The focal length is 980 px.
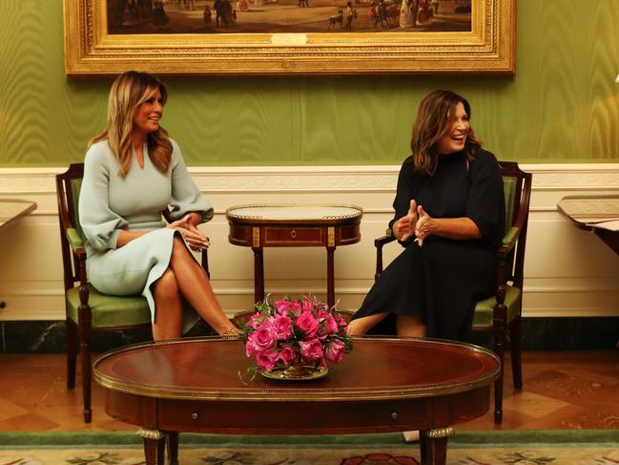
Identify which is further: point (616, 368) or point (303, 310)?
point (616, 368)

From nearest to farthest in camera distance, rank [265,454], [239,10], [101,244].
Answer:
1. [265,454]
2. [101,244]
3. [239,10]

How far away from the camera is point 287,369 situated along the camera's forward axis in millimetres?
3129

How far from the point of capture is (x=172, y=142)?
16.0 ft

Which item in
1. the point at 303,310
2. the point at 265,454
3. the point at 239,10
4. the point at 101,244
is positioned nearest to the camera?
the point at 303,310

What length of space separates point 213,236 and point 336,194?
0.74m

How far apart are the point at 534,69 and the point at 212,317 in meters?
2.38

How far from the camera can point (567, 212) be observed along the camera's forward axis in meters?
5.02

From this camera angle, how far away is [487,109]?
18.1 ft

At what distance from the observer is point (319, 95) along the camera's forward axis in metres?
5.51

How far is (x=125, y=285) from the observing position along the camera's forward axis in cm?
448

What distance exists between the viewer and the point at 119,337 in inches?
221

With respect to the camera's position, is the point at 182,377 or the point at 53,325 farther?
the point at 53,325

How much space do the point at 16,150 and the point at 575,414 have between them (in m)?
3.32

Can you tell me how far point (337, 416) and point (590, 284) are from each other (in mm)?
3092

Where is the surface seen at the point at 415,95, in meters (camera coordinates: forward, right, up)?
(5.52, 0.59, 0.76)

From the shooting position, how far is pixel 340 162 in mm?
5566

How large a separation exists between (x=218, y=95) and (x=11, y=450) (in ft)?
7.78

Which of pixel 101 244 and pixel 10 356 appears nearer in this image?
pixel 101 244

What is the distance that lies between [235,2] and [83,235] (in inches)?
60.9

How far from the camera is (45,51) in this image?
217 inches

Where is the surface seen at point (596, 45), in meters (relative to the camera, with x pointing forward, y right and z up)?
(5.48, 1.60, 1.04)

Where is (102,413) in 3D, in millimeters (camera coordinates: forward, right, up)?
(4477, -941, -824)
